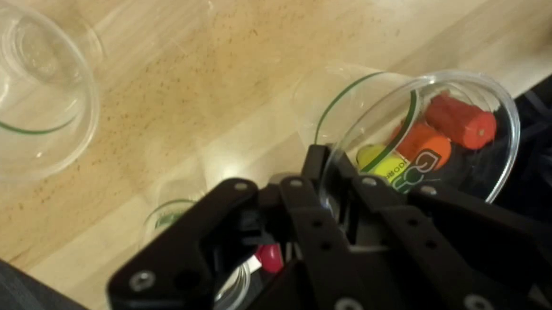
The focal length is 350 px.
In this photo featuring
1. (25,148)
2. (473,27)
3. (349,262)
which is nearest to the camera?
(349,262)

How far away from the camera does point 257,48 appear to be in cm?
30.0

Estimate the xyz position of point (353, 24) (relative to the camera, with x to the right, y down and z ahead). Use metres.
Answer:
(0.069, -0.116, 0.312)

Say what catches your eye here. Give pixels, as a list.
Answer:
- clear cup [405, 126]

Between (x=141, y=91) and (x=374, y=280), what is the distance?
10.35 inches

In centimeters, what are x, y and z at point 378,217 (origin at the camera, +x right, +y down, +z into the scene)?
(3.2, 2.0, 11.0)

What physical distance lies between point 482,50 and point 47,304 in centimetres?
160.0

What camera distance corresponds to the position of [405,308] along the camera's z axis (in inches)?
3.00

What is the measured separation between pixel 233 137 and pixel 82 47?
14.3cm

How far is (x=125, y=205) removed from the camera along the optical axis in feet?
1.095

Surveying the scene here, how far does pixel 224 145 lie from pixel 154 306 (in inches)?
10.23

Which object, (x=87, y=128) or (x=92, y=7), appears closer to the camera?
(x=92, y=7)

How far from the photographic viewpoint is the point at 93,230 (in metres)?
0.336

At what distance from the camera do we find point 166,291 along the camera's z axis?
8.1cm

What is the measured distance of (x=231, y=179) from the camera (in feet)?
0.414

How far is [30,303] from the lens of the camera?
4.248ft

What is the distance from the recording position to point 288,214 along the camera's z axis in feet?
0.339

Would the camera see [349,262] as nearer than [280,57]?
Yes
